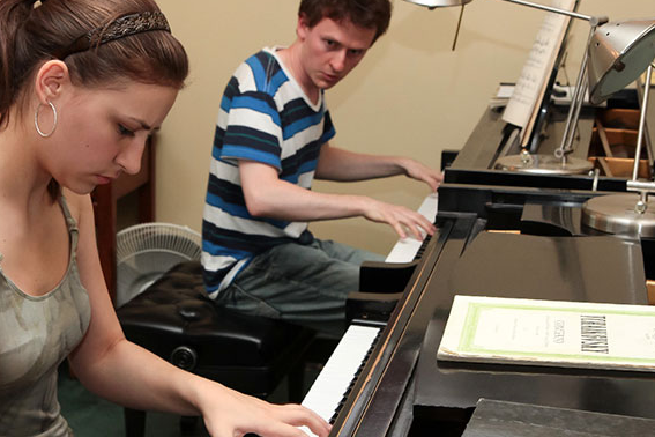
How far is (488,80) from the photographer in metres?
3.41

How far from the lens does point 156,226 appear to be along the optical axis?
3421 mm

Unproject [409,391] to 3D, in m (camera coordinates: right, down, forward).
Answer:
(0.09, 0.19, 1.11)

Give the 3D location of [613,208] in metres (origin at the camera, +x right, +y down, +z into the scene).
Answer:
(0.50, -0.02, 1.72)

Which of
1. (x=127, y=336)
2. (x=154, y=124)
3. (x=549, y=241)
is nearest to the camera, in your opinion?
(x=154, y=124)

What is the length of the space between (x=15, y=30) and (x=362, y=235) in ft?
8.03

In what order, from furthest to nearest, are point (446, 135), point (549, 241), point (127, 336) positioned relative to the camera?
point (446, 135) → point (127, 336) → point (549, 241)

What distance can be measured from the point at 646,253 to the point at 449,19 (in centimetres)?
191

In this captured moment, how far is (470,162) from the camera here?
2.09m

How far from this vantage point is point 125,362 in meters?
1.52

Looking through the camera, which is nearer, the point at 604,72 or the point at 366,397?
the point at 366,397

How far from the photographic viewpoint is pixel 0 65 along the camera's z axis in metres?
1.29

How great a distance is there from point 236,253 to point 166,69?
53.6 inches

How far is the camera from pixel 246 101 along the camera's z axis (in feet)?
8.33

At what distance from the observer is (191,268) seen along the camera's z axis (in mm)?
2872

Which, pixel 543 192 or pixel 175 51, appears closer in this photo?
pixel 175 51

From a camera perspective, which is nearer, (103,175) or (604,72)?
(103,175)

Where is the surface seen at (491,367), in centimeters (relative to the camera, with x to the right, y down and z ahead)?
(19, 17, 113)

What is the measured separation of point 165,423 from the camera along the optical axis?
10.2 feet

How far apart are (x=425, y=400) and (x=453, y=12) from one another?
253cm

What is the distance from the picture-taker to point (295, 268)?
2.60m

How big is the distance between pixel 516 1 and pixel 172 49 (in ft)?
3.69

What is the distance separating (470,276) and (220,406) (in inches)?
16.4
